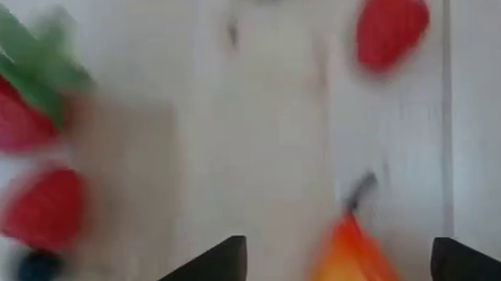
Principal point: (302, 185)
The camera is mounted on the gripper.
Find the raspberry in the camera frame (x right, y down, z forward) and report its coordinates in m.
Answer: 0.029, -0.053, 0.129
